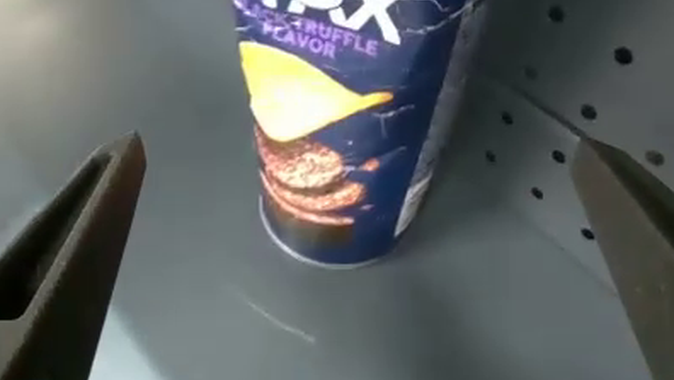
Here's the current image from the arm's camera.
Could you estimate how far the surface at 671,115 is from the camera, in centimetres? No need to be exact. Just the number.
17

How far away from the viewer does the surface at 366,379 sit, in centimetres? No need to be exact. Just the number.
22

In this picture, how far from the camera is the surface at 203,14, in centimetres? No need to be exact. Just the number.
31

